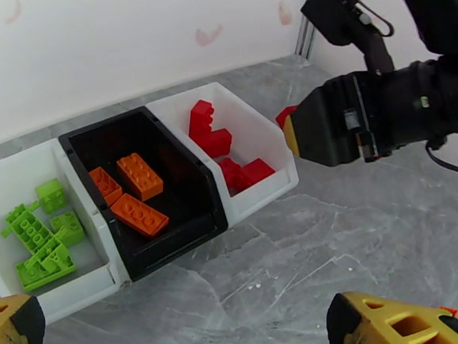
### Would rotating the camera to the left push the orange brick near (142, 181) further from the centre of view?
No.

### Which half of the picture would contain the orange brick near (142, 181), left or right, after a flip that keeps the top and bottom edges where they are?
Right.

